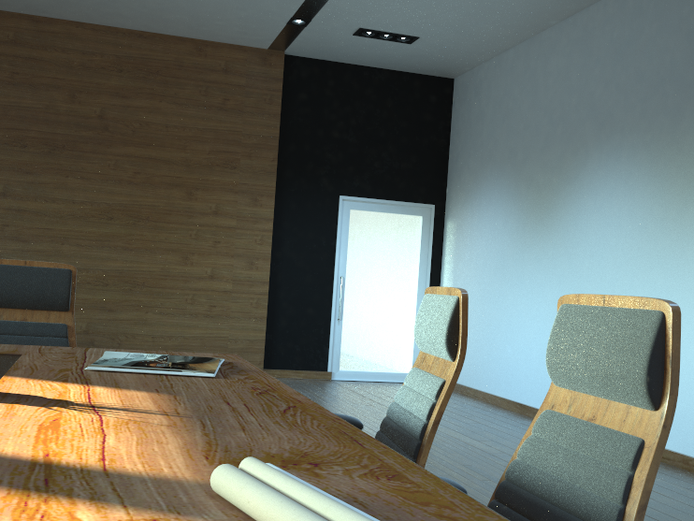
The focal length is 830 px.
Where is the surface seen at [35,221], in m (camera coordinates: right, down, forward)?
(-3.27, -0.41, 8.64)

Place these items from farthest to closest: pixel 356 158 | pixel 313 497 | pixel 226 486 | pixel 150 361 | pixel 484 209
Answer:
1. pixel 356 158
2. pixel 484 209
3. pixel 150 361
4. pixel 226 486
5. pixel 313 497

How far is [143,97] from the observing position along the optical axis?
29.5 ft

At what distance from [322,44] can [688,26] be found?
13.4 ft

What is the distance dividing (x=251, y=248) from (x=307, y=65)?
2.23m

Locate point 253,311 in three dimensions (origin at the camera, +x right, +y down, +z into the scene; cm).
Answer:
(-105, 58, 931)

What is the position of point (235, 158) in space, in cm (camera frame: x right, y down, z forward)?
(-125, -114, 927)

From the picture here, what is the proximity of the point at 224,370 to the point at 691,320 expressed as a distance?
13.7 ft

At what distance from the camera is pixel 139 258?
8.95 meters

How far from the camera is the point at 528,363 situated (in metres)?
7.91

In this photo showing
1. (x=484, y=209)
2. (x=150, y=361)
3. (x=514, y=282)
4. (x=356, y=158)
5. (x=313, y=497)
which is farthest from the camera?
(x=356, y=158)

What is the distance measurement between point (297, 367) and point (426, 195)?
2.58 meters

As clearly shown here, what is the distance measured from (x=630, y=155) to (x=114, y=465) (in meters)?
6.09

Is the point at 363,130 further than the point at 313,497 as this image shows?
Yes

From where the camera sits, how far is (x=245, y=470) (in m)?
1.15

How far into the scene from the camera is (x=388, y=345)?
990cm

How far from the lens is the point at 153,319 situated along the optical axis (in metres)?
8.98

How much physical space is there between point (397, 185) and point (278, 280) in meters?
1.83

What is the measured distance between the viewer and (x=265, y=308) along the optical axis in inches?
368

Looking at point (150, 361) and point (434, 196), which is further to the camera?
point (434, 196)

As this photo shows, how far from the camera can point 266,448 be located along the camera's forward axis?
1.50 m

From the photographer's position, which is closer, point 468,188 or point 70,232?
point 70,232

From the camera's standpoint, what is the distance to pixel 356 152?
9.79 meters
